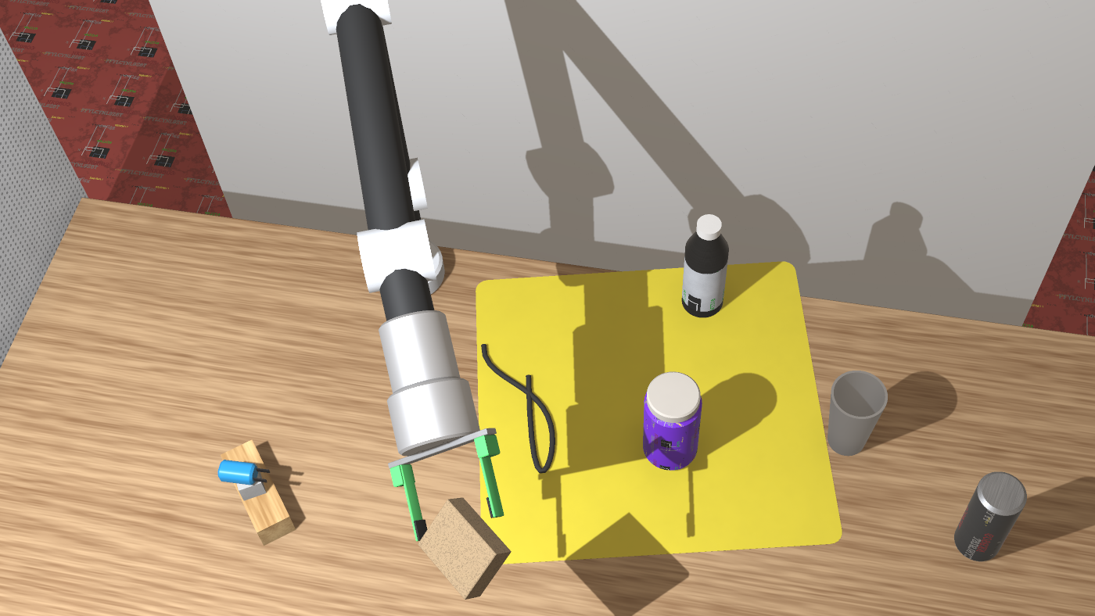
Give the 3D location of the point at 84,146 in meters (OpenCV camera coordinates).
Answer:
(-1.016, -0.354, 3.038)

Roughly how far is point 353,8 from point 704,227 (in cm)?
49.6

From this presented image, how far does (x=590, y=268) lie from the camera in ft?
6.112

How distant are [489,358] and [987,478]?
62.9 centimetres

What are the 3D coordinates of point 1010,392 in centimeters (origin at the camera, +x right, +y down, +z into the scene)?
(57.8, 10.6, 173.2)

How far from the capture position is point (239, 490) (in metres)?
1.630

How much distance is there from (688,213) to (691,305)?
538 mm

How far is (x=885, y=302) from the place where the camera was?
94.86 inches

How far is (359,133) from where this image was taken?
145.8cm

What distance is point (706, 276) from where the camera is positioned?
1.732 metres

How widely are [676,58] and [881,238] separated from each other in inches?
19.88

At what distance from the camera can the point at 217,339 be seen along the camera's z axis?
1.826 meters

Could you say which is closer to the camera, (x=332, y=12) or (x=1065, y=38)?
(x=332, y=12)

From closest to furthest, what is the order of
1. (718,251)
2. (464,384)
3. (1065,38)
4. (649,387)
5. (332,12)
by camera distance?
(464,384) < (332,12) < (649,387) < (718,251) < (1065,38)

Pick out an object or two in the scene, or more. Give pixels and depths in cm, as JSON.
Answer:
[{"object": "bottle", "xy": [705, 268], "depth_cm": 171.8}, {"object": "plug", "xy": [239, 472], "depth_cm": 161.6}]

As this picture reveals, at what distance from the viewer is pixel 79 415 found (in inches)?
69.75

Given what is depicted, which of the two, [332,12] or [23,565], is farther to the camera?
[23,565]

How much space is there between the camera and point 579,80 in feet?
6.861
